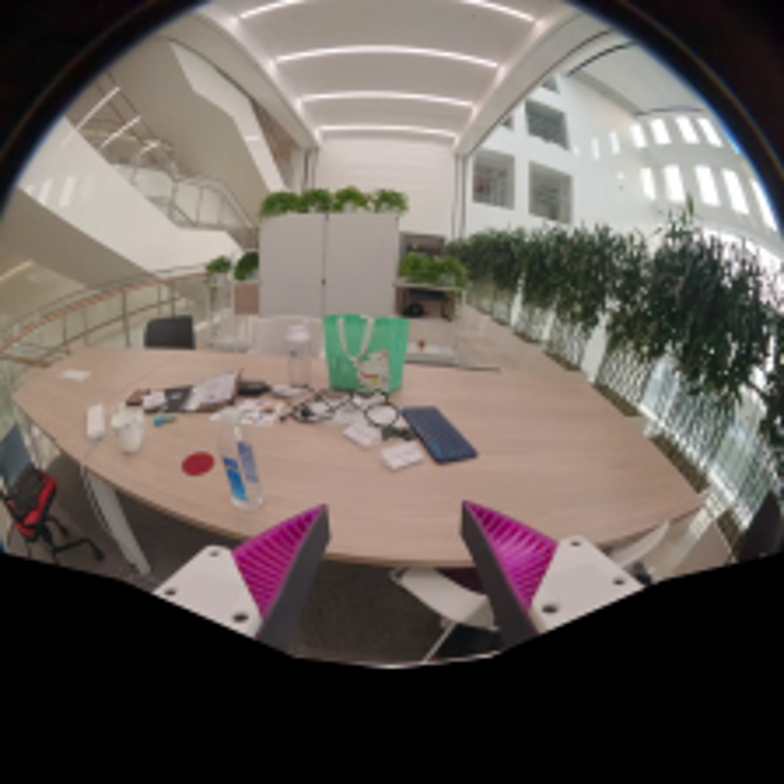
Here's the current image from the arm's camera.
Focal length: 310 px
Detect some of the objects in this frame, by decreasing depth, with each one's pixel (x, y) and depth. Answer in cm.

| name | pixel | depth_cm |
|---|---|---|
| green potted plant | [246, 267] | 320.9 |
| white cabinet | [309, 264] | 309.6 |
| green potted plant | [218, 271] | 304.0 |
| green potted plant | [386, 201] | 293.4 |
| green potted plant | [351, 197] | 290.6 |
| green potted plant | [320, 201] | 288.8 |
| green potted plant | [274, 204] | 276.8 |
| black chair | [176, 330] | 170.2 |
| white chair | [267, 334] | 144.2 |
| green tote bag | [362, 351] | 100.9 |
| clear plastic water bottle | [299, 341] | 100.3 |
| dark blue keyboard | [439, 435] | 83.7 |
| red round coaster | [197, 463] | 62.6 |
| clear plastic water bottle | [236, 449] | 46.3 |

